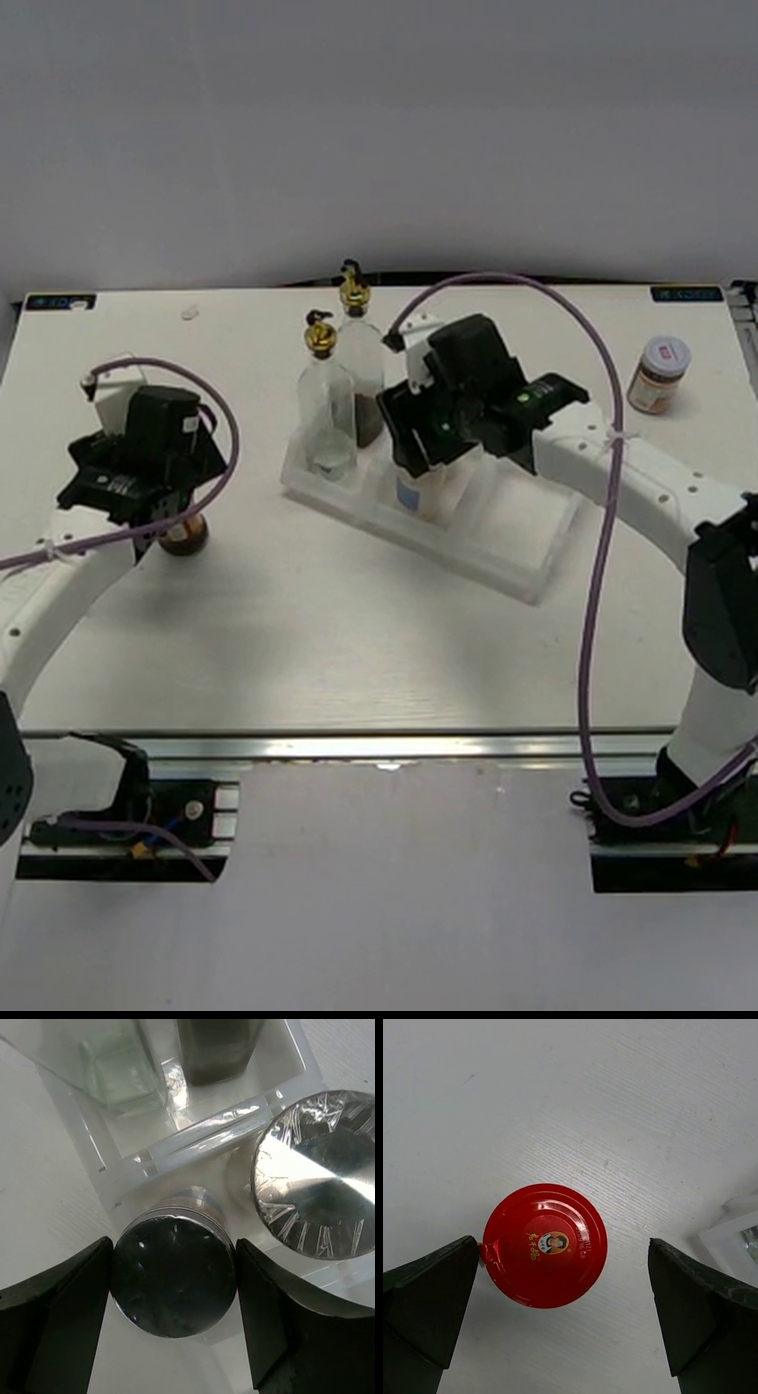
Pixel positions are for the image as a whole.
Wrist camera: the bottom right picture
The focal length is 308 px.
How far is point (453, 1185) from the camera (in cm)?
28.6
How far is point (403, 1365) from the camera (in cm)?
8.6
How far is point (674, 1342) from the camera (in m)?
0.111
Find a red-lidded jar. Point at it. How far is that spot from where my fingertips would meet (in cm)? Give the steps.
Where the fingertips would meet: at (561, 1243), depth: about 14.9 cm
Red-lidded jar: at (545, 1246), depth: about 15.5 cm
Ahead = object depth - fingertip depth = 15.5 - 14.9 = 0.6 cm
Right of the fingertips: about -0.8 cm
Down from the fingertips: about 0.2 cm
Total distance = sqrt(ahead^2 + right^2 + down^2) = sqrt(0.6^2 + (-0.8)^2 + 0.2^2) = 1.0 cm
